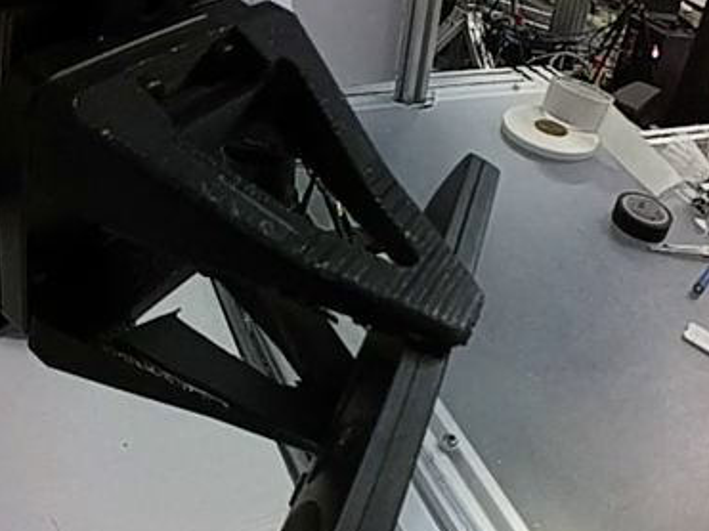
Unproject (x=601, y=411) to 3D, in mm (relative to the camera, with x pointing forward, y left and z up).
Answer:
(435, -176, -104)

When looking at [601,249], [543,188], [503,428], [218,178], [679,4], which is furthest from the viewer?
[679,4]

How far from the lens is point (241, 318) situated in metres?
0.485

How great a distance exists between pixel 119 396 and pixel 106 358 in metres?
0.316

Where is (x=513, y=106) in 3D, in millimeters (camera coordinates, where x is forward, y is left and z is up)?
(817, -207, 208)

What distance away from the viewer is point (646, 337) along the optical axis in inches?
19.66

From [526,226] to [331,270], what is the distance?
525 millimetres

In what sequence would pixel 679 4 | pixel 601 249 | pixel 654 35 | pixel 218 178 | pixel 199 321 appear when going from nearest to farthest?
pixel 218 178, pixel 199 321, pixel 601 249, pixel 654 35, pixel 679 4

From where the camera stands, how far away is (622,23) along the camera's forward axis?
2.714 m

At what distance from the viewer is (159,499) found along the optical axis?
36.8 centimetres

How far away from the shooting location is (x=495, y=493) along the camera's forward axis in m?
0.378

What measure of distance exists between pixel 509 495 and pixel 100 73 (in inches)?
14.00

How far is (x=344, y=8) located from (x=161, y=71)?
63.9 centimetres

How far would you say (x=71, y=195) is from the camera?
107mm

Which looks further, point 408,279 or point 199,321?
point 199,321

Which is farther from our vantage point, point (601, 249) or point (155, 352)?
point (601, 249)

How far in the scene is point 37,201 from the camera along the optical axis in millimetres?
112

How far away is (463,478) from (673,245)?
36.2 centimetres

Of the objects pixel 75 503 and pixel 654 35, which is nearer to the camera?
pixel 75 503

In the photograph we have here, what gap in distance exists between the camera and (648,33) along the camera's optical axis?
2.510 metres

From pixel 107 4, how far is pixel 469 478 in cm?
35.1

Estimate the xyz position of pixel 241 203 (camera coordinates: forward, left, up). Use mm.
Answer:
(103, 18, 10)

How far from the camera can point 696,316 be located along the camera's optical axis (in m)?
0.523
